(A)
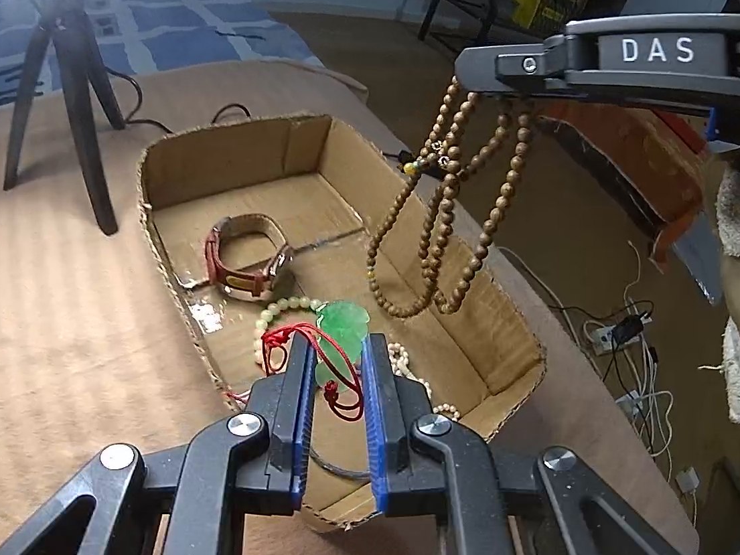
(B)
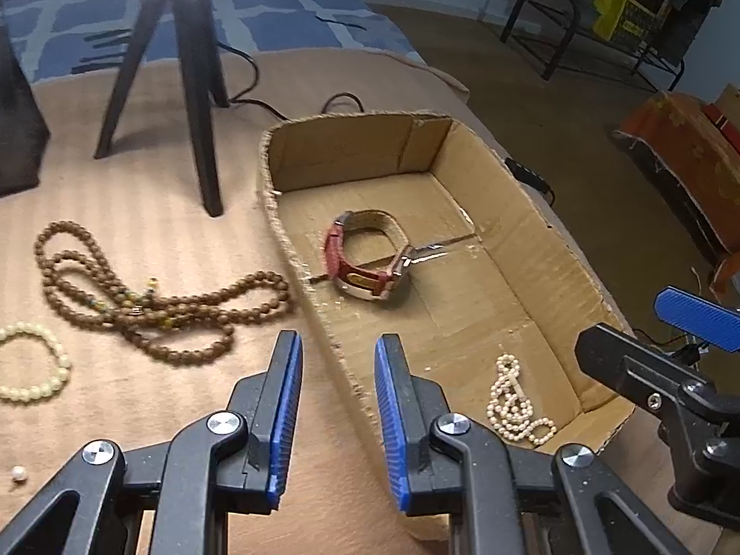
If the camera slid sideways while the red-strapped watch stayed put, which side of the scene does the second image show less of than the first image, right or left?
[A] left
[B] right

B

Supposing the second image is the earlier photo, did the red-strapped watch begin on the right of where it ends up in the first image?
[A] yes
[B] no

A

